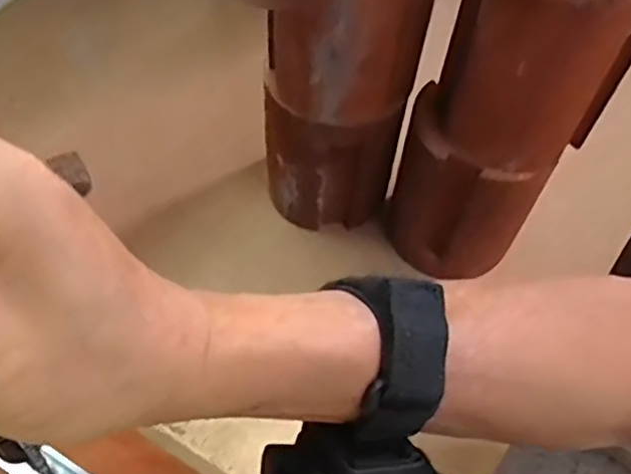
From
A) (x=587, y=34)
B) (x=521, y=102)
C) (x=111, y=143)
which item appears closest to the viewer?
(x=587, y=34)

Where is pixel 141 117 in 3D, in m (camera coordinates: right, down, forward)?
(-0.127, -0.085, 0.481)

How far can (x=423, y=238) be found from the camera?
40.6cm

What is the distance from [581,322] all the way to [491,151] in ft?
0.355

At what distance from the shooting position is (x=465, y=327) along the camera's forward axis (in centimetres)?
23.0

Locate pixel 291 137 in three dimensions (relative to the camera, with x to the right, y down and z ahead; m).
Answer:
(-0.014, -0.053, 0.361)

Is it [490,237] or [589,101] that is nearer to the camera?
[589,101]

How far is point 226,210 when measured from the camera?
44.2 centimetres

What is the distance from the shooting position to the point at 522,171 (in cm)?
33.1

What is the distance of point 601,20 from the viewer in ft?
0.842

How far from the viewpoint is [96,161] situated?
1.533 feet

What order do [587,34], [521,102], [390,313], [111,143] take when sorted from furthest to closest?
[111,143]
[521,102]
[587,34]
[390,313]

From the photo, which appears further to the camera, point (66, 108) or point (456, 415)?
point (66, 108)

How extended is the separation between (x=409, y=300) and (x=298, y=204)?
0.647 feet

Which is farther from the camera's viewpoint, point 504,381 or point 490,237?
point 490,237

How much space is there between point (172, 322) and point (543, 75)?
0.193 m

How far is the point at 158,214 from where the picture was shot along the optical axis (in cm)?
44.9

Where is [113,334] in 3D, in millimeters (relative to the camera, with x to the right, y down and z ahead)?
(-49, 24, 155)

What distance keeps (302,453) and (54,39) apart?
41.0 centimetres

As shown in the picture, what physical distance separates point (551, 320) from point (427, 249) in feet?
0.552

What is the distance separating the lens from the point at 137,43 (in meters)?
0.507

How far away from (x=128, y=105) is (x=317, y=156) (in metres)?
0.191

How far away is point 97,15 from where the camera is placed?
521mm
